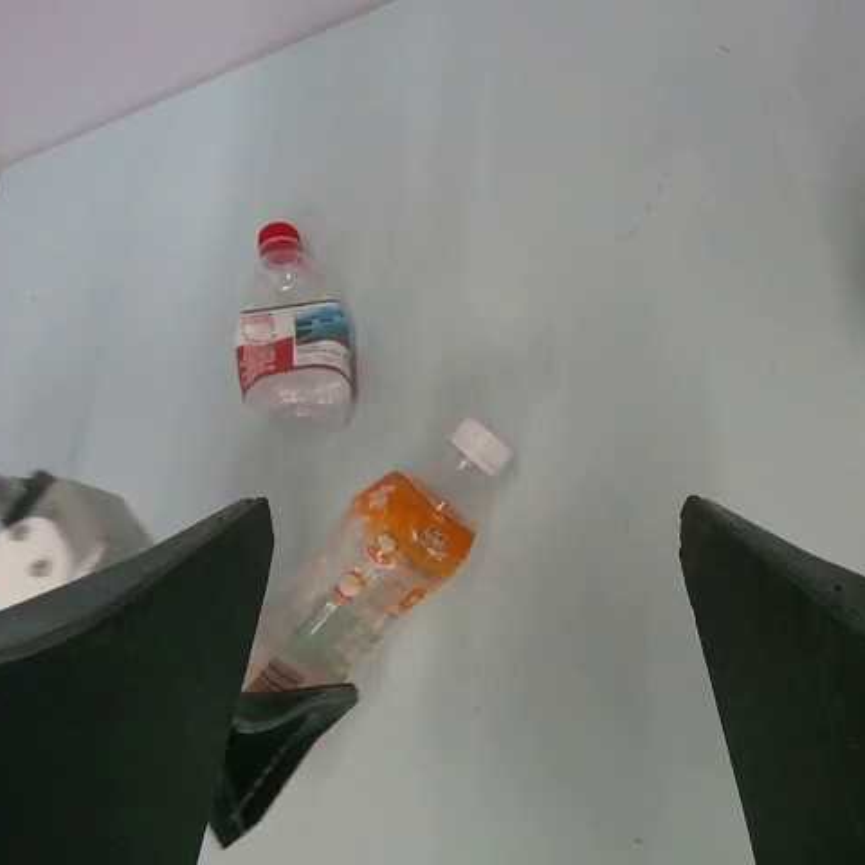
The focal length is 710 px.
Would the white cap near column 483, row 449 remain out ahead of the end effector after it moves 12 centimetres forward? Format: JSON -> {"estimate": true}
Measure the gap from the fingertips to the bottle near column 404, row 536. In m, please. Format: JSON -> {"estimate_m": 0.200}
